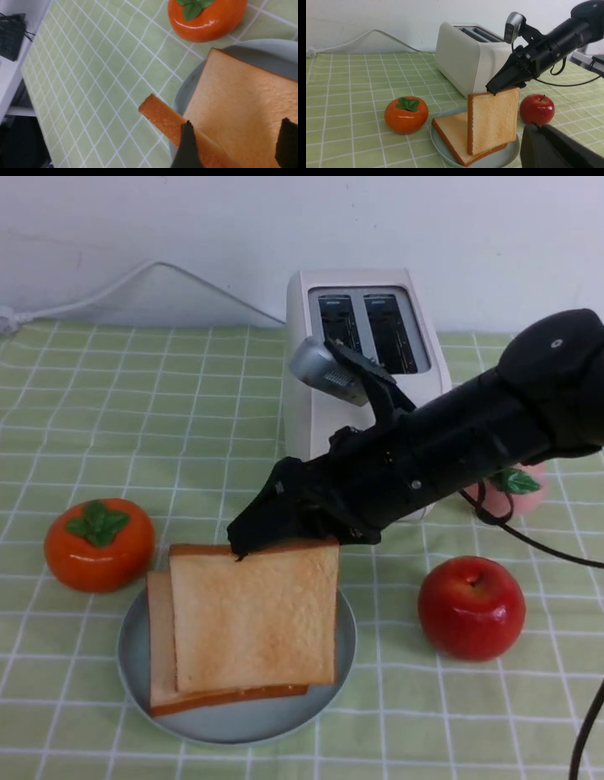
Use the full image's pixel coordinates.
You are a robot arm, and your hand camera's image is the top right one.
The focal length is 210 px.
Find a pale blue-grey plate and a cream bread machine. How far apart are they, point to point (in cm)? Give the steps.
Pale blue-grey plate: pixel (504, 156), depth ~ 42.1 cm
Cream bread machine: pixel (459, 63), depth ~ 55.4 cm
Difference in the image plane ~ 21.9 cm
Depth difference = 55.4 - 42.1 = 13.3 cm
Straight-line distance = sqrt(difference in the image plane**2 + depth difference**2) = sqrt(21.9**2 + 13.3**2) = 25.6 cm
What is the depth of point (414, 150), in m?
0.395
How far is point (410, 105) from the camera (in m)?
0.423
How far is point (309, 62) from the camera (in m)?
0.610
